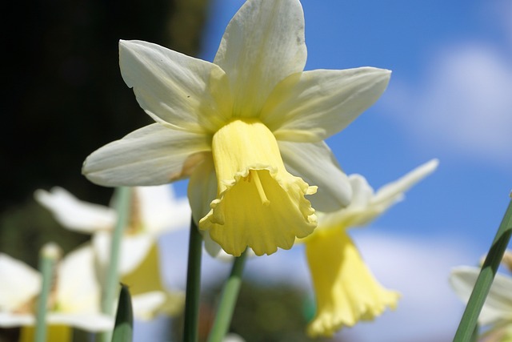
Give me the depth of the daffodil flower at pixel (344, 259). Answer in millimetres.
=> Roughly 351 millimetres.
Guess how far the white daffodil petal at pixel (146, 157) is from the lens. Answer in millimetres.
=> Its depth is about 265 millimetres.
I want to know how far the stamen is from the camera. Answer in millimetres.
=> It's about 261 millimetres away.
depth from camera for the daffodil tube at pixel (255, 193)
Answer in millimetres.
=> Maybe 264 millimetres.
